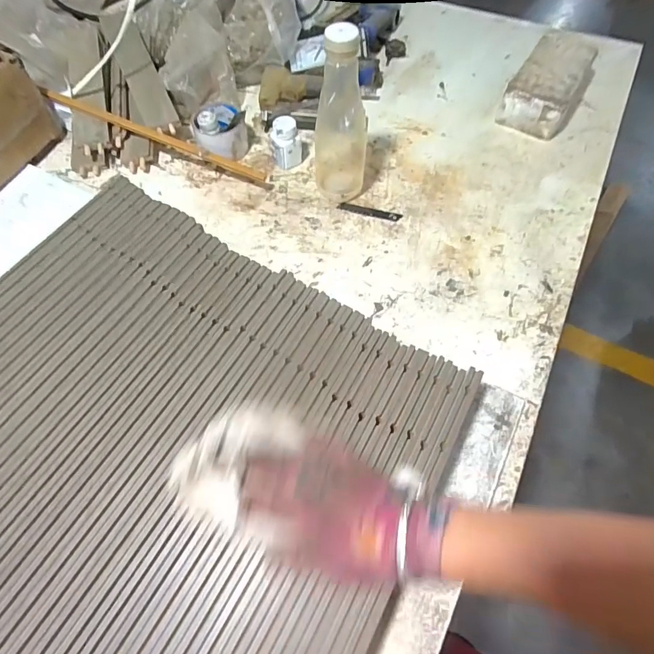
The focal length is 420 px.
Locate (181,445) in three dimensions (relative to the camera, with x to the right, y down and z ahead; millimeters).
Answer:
(-136, 111, 394)

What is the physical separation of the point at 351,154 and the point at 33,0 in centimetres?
66.8

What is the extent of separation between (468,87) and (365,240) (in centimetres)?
44.8

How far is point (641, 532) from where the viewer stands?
0.253 meters

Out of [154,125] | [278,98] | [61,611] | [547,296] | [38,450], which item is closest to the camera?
[61,611]

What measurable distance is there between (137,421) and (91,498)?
0.074m

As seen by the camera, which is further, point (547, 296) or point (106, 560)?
point (547, 296)

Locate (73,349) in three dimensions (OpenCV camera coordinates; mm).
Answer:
(-268, 24, 443)

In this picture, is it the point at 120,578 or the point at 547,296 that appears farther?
the point at 547,296

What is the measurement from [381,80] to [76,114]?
21.53 inches

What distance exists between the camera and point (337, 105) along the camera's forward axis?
0.535m

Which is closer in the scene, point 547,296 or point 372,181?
point 547,296

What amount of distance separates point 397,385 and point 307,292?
0.146m

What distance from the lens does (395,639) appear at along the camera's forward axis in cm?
36.8

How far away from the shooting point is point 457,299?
565mm

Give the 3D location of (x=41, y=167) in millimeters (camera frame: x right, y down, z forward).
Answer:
(-464, -258, 680)

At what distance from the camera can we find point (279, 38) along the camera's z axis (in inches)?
28.74

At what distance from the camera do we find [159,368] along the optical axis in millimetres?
434

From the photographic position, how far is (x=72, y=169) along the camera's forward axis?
677 mm

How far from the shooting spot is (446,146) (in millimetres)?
726

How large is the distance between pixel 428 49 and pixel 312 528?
3.148 ft

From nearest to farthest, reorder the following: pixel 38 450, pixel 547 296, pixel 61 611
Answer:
pixel 61 611
pixel 38 450
pixel 547 296

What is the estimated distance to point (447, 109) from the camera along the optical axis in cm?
78.5
